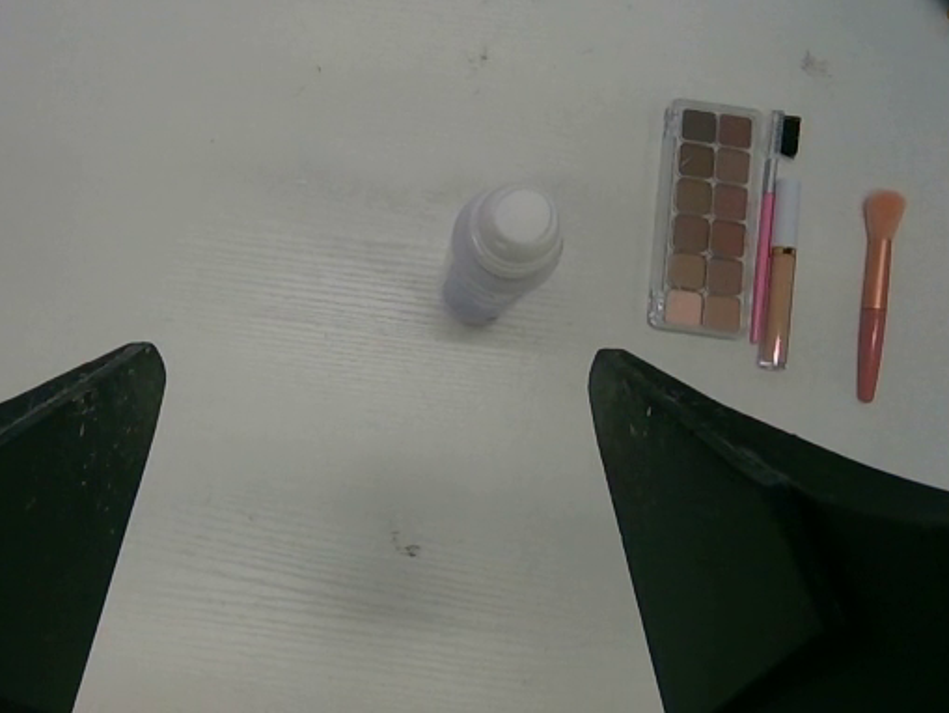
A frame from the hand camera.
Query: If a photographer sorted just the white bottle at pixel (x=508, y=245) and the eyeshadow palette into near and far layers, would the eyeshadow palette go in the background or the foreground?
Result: The background.
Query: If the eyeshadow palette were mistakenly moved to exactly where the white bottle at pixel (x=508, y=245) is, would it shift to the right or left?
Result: Left.
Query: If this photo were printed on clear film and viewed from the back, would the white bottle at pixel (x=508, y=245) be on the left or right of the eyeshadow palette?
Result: Right.
